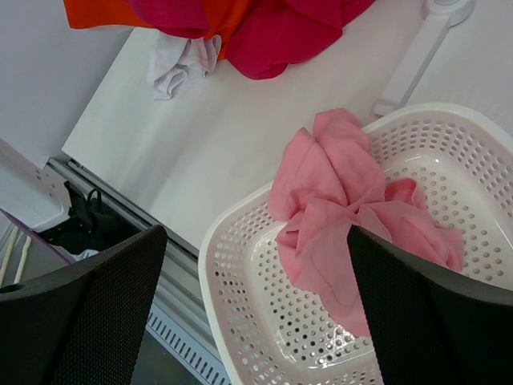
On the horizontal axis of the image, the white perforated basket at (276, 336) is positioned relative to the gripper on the right.
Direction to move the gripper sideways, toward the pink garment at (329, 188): right.
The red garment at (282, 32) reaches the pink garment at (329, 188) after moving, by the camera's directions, 41 millimeters right, 237 millimeters down and 126 millimeters back.
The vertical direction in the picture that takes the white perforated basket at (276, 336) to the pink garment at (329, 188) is up.
